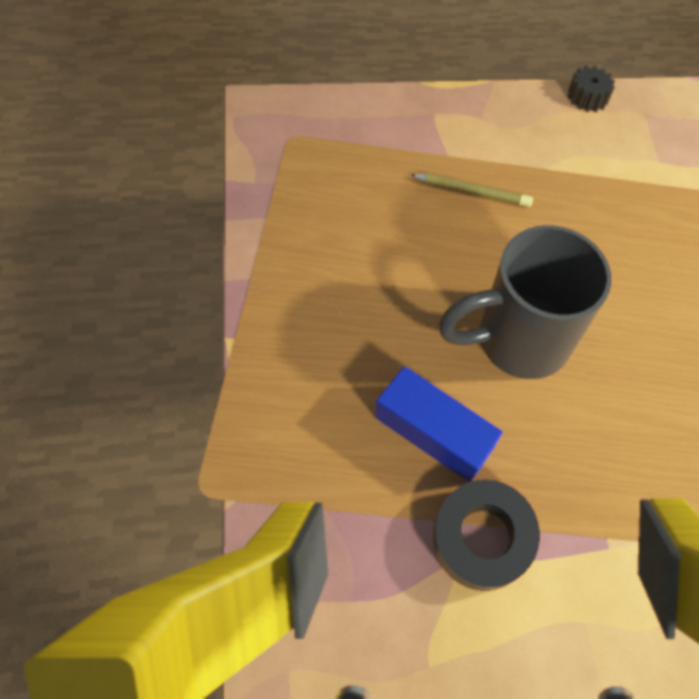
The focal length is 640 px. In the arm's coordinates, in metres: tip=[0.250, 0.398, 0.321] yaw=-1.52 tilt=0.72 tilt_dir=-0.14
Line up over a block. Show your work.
Block: pixel (437, 424)
Going straight down, the gripper lands at: (411, 624)
Gap right in the picture ≈ 0.011 m
Gap up in the picture ≈ 0.110 m
Picture right, in the arm's axes = (cos(yaw), sin(yaw)) = (cos(-1.52), sin(-1.52)) = (0.051, -0.999)
Picture up, in the arm's axes = (-sin(yaw), cos(yaw)) = (0.999, 0.051)
Move = gap right * picture right + gap up * picture up = 0.011 * (0.051, -0.999) + 0.110 * (0.999, 0.051) = (0.110, -0.005) m
Target = tip + move = (0.250, 0.398) + (0.110, -0.005) = (0.360, 0.393) m
Distance to move = sqrt(0.110^2 + (-0.005)^2) = 0.110 m
Lined up already (within 0.02 m)? 0.110 >= 0.02, so no
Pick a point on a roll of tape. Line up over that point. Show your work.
Roll of tape: pixel (513, 520)
Going straight down, the gripper lands at: (411, 624)
Gap right in the picture ≈ 0.058 m
Gap up in the picture ≈ 0.056 m
Picture right, in the arm's axes = (cos(yaw), sin(yaw)) = (cos(-1.52), sin(-1.52)) = (0.051, -0.999)
Picture up, in the arm's axes = (-sin(yaw), cos(yaw)) = (0.999, 0.051)
Move = gap right * picture right + gap up * picture up = 0.058 * (0.051, -0.999) + 0.056 * (0.999, 0.051) = (0.059, -0.055) m
Target = tip + move = (0.250, 0.398) + (0.059, -0.055) = (0.309, 0.343) m
Distance to move = sqrt(0.059^2 + (-0.055)^2) = 0.081 m
Lined up already (within 0.02 m)? 0.081 >= 0.02, so no
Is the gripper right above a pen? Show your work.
Pen: pixel (475, 190)
Going straight down, the gripper lands at: (411, 624)
Gap right in the picture ≈ 0.043 m
Gap up in the picture ≈ 0.318 m
Picture right, in the arm's axes = (cos(yaw), sin(yaw)) = (cos(-1.52), sin(-1.52)) = (0.051, -0.999)
Picture up, in the arm's axes = (-sin(yaw), cos(yaw)) = (0.999, 0.051)
Move = gap right * picture right + gap up * picture up = 0.043 * (0.051, -0.999) + 0.318 * (0.999, 0.051) = (0.320, -0.027) m
Target = tip + move = (0.250, 0.398) + (0.320, -0.027) = (0.570, 0.371) m
Distance to move = sqrt(0.320^2 + (-0.027)^2) = 0.321 m
Lined up (within 0.02 m)? 0.321 >= 0.02, so no
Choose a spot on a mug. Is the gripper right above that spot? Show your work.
Mug: pixel (545, 283)
Going straight down, the gripper lands at: (411, 624)
Gap right in the picture ≈ 0.088 m
Gap up in the picture ≈ 0.222 m
Picture right, in the arm's axes = (cos(yaw), sin(yaw)) = (cos(-1.52), sin(-1.52)) = (0.051, -0.999)
Picture up, in the arm's axes = (-sin(yaw), cos(yaw)) = (0.999, 0.051)
Move = gap right * picture right + gap up * picture up = 0.088 * (0.051, -0.999) + 0.222 * (0.999, 0.051) = (0.226, -0.077) m
Target = tip + move = (0.250, 0.398) + (0.226, -0.077) = (0.476, 0.321) m
Distance to move = sqrt(0.226^2 + (-0.077)^2) = 0.239 m
Lined up (within 0.02 m)? 0.239 >= 0.02, so no
